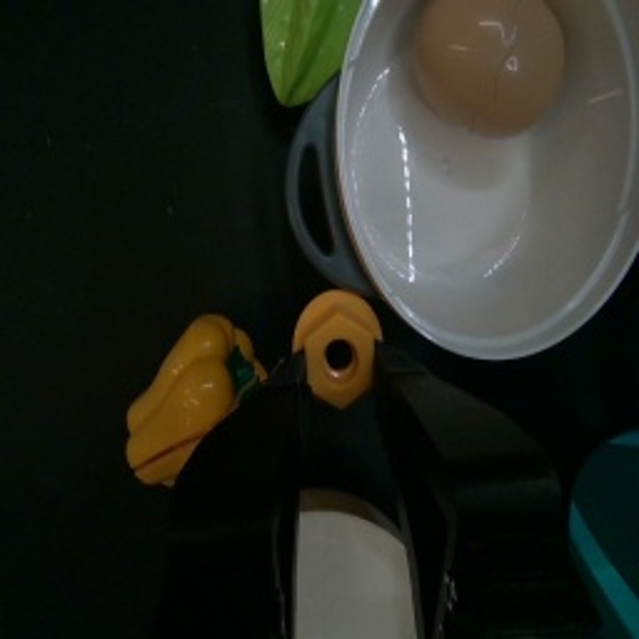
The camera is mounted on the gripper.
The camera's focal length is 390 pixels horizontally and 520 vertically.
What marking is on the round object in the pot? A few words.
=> Thin dark crack-like lines
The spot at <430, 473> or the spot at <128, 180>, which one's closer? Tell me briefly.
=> The spot at <430, 473> is closest.
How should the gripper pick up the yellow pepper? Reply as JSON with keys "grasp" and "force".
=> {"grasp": "across the middle of its body", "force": "gentle"}
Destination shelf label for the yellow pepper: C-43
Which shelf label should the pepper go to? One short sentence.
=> The pepper should go to shelf C-43.
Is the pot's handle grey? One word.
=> Yes
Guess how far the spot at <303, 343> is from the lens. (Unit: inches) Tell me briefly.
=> About 5.2 in.
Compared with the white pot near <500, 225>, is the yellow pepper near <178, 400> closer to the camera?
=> Yes
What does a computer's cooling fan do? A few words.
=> Moves heat away from components
